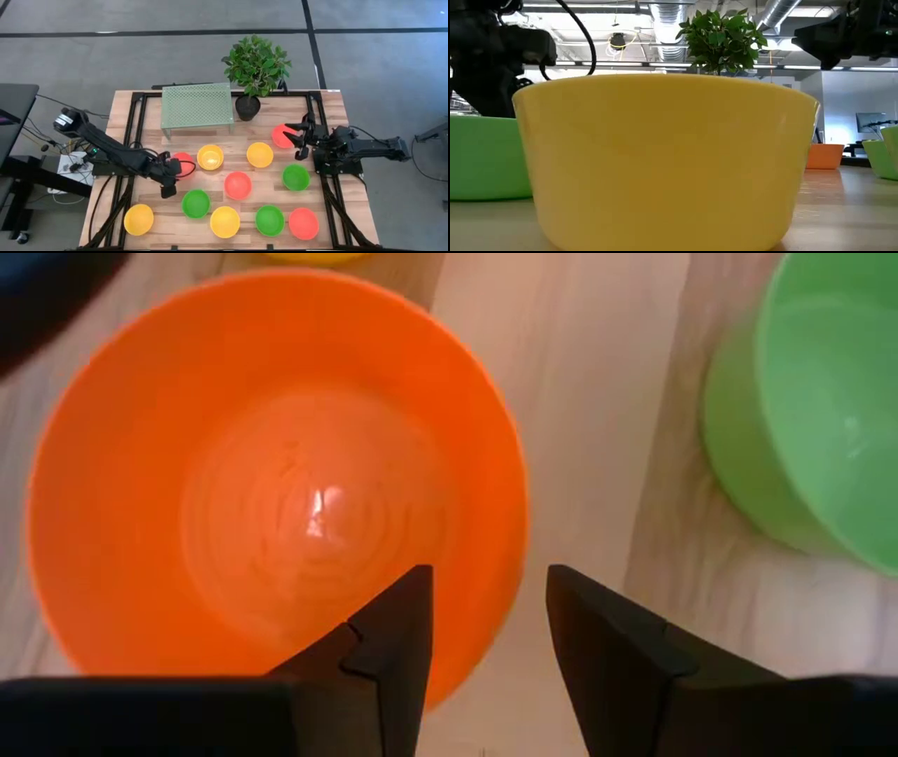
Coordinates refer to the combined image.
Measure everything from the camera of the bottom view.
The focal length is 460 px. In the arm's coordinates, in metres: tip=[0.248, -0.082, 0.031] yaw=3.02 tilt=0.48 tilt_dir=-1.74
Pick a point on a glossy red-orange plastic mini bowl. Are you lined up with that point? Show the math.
Glossy red-orange plastic mini bowl: at (273, 485)
Where the gripper would land: (492, 588)
Error right in the image ≈ -0.065 m
Error up in the image ≈ 0.032 m
Image right, in the arm's axes = (cos(yaw), sin(yaw)) = (cos(3.02), sin(3.02)) = (-0.993, 0.121)
Image up, in the arm's axes = (-sin(yaw), cos(yaw)) = (-0.121, -0.993)
Move = error right * image right + error up * image up = -0.065 * (-0.993, 0.121) + 0.032 * (-0.121, -0.993) = (0.061, -0.040) m
Target = tip + move = (0.248, -0.082) + (0.061, -0.040) = (0.309, -0.122) m
Length of the move = sqrt(0.061^2 + (-0.040)^2) = 0.073 m
Lined up (within 0.02 m)? 0.073 >= 0.02, so no
